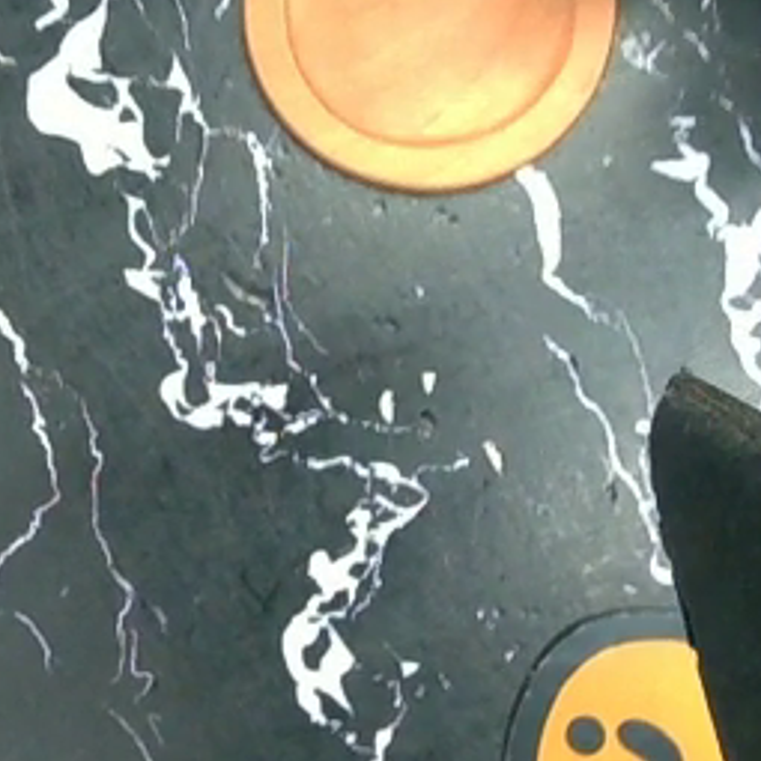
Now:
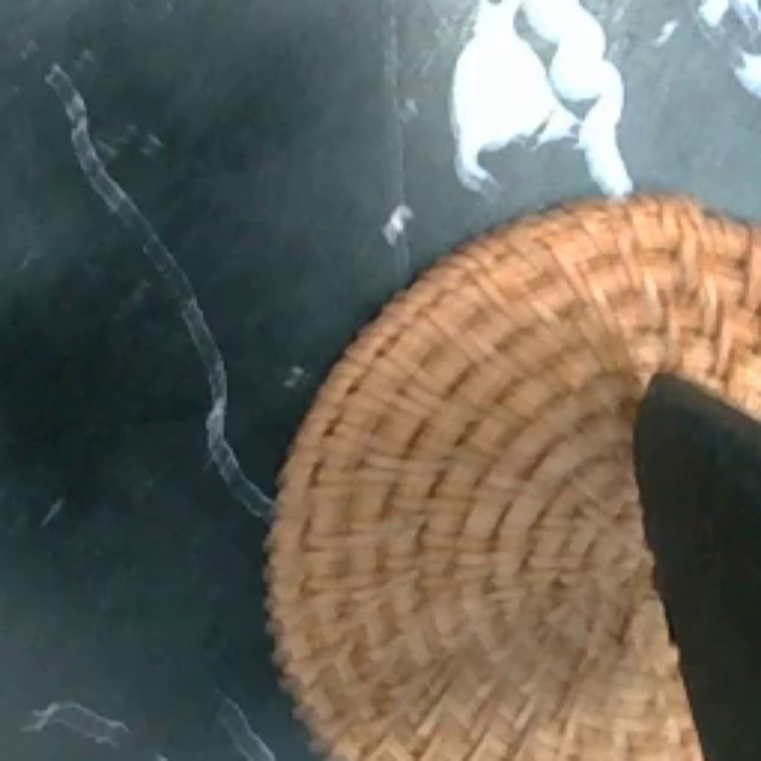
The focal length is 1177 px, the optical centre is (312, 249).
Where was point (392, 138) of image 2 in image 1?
out of view
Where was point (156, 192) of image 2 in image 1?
out of view
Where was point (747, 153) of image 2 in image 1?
out of view
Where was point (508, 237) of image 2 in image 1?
out of view
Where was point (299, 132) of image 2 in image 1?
out of view
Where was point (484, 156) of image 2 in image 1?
out of view
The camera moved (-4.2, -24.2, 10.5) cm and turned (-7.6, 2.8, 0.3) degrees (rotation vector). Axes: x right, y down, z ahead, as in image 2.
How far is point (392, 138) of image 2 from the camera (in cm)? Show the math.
Same point in image 1: out of view, so can't triangulate
Depth: about 15.5 cm
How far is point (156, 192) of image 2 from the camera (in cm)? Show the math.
Same point in image 1: out of view, so can't triangulate
Depth: about 15.5 cm
